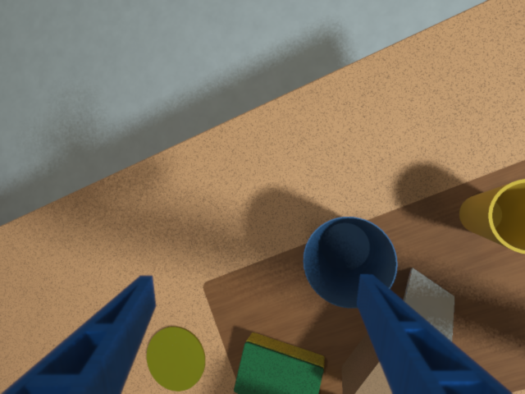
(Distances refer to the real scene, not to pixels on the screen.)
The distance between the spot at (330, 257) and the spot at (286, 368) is 0.145 m.
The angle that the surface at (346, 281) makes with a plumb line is 6 degrees.
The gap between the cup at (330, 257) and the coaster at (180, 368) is 0.209 m.
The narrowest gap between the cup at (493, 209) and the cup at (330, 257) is 0.089 m.
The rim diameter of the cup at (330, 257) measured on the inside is 0.081 m.
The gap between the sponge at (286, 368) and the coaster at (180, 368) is 0.053 m.
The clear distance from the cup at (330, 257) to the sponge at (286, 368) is 0.108 m.
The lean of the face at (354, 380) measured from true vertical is 0 degrees.
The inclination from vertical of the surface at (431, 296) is 32 degrees.
